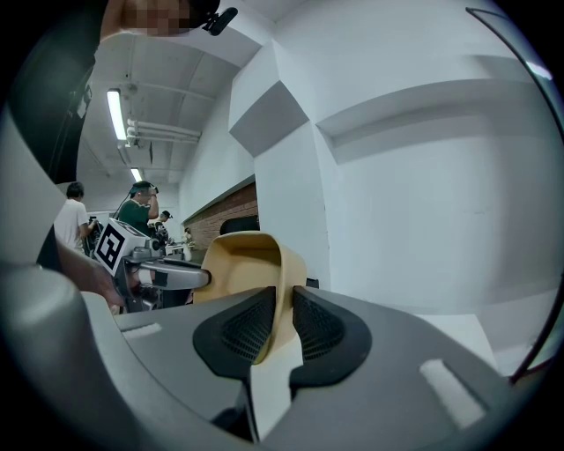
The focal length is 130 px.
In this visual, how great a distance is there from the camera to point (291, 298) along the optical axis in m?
0.105

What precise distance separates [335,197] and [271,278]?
0.469 metres

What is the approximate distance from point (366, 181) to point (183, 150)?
3763mm

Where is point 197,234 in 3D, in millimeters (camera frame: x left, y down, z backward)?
(1917, 283, -2686)

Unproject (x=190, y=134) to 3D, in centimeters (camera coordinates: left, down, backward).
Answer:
(163.7, -156.3, -182.2)

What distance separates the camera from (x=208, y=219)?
2.022 m

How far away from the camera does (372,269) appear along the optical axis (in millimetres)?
506

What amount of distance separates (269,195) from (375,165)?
51.3cm

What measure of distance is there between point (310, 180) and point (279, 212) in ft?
0.695

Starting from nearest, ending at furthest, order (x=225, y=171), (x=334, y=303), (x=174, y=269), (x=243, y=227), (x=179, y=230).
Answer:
(x=334, y=303) < (x=174, y=269) < (x=243, y=227) < (x=225, y=171) < (x=179, y=230)

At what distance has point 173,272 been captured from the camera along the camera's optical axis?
14.0 centimetres

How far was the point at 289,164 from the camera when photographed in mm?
561

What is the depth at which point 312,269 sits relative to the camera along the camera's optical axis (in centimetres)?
50.9

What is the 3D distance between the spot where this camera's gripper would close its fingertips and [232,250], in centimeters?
10.9

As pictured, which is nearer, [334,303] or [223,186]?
[334,303]

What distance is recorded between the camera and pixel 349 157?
0.544 m

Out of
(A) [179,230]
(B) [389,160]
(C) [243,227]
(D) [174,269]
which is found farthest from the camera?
(A) [179,230]

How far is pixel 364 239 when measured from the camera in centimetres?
53.0

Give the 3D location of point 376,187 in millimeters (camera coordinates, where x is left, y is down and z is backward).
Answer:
(-392, -147, -480)

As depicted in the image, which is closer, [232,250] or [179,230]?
[232,250]

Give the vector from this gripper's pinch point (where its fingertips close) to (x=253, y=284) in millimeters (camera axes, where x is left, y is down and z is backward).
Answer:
(31, 26, -51)

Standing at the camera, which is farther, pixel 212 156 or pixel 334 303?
pixel 212 156

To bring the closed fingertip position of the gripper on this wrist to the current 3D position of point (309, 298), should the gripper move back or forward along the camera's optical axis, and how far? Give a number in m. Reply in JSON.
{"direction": "back", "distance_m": 0.021}

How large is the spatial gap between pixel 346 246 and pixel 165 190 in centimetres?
564.1

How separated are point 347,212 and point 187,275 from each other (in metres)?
0.614

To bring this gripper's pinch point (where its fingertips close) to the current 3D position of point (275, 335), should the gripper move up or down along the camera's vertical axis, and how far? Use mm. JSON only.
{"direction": "down", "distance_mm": 40}

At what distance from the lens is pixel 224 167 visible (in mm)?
1192
